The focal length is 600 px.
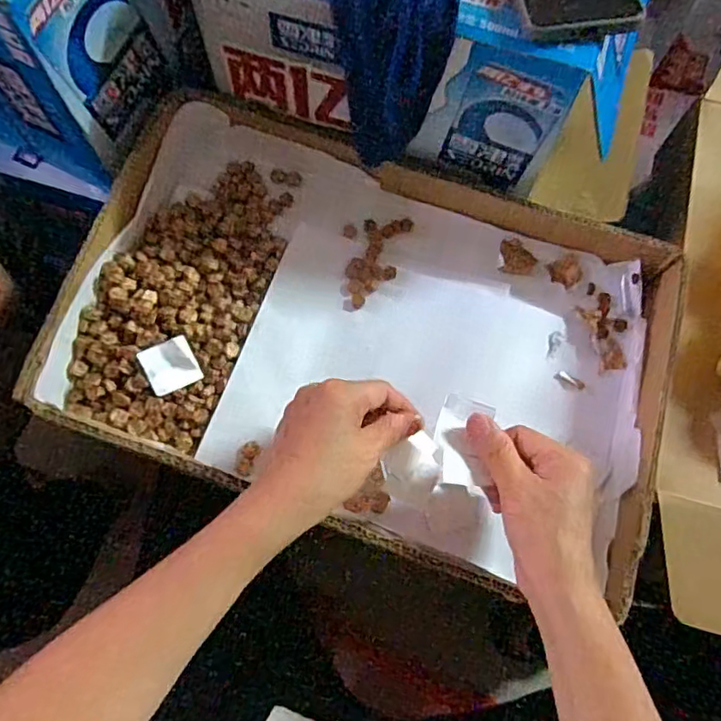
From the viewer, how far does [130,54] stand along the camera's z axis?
450mm

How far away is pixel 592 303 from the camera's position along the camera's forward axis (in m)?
0.50

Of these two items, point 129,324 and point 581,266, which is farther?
point 581,266

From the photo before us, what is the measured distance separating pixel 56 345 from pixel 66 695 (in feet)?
0.76

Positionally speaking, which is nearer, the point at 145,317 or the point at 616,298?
the point at 145,317

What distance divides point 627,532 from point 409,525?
0.15 metres

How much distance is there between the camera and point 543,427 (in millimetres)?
471

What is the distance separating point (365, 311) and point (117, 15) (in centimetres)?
27.5

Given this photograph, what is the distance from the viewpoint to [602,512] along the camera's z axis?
0.44m

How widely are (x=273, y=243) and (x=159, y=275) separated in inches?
3.76

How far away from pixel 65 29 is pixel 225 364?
242mm

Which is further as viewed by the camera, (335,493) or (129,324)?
(129,324)

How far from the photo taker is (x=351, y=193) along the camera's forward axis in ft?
1.73

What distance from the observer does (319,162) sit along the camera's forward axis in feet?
1.77

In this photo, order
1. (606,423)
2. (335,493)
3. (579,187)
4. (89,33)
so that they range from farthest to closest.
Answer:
(579,187) > (606,423) > (89,33) > (335,493)

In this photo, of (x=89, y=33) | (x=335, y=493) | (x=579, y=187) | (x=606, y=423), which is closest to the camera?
(x=335, y=493)

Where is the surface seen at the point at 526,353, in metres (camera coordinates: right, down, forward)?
(0.137, -0.006, 0.490)

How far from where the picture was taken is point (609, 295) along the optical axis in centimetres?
50.4

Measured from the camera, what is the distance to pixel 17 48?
382 mm

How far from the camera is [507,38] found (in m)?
0.37

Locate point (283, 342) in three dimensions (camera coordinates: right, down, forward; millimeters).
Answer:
(-61, -15, 478)

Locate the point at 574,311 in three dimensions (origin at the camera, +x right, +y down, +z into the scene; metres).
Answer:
(0.180, -0.041, 0.497)

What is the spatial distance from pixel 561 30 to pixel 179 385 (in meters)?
0.35
